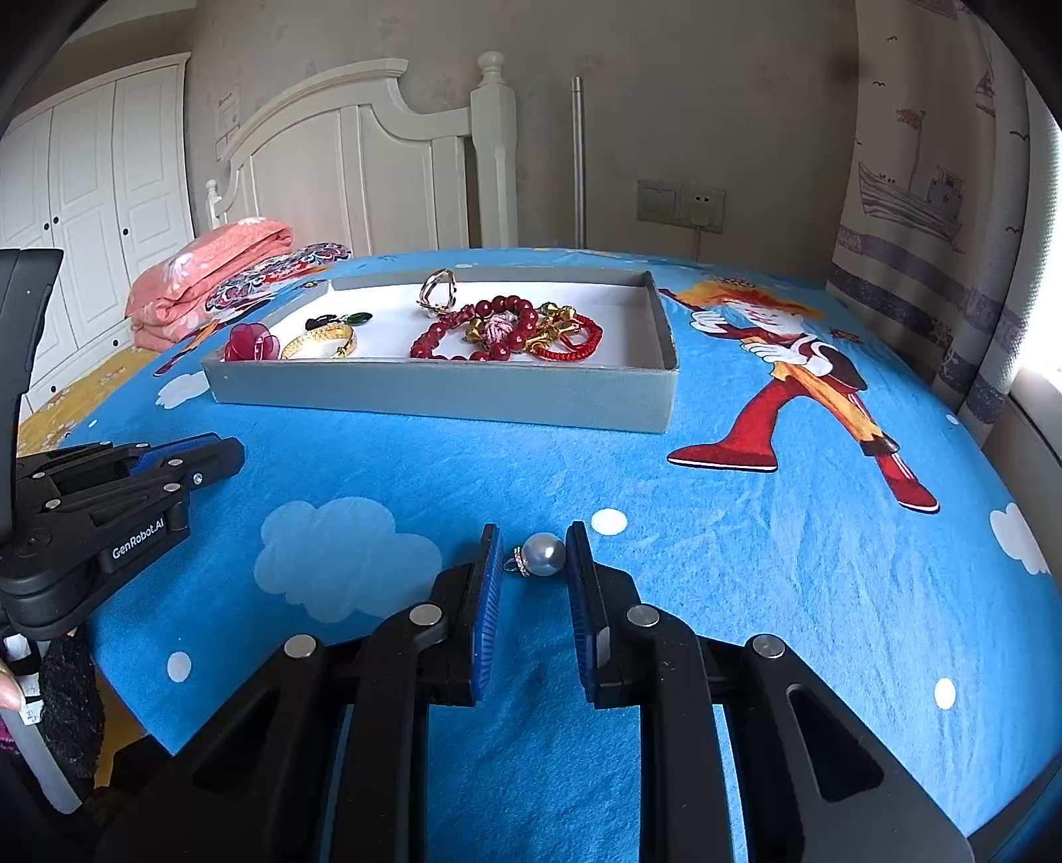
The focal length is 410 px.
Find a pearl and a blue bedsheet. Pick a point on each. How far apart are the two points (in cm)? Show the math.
Pearl: pixel (543, 552), depth ≈ 12.0 cm
Blue bedsheet: pixel (842, 549), depth ≈ 12.0 cm
Offset across the image ≈ 11.6 cm
Depth offset = 12.0 − 12.0 = 0.0 cm
Straight-line distance = √(offset across the image² + depth offset²) = √(11.6² + 0.0²) = 11.6 cm
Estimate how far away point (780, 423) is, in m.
0.186
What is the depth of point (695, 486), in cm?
15.5
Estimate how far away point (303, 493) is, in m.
0.158
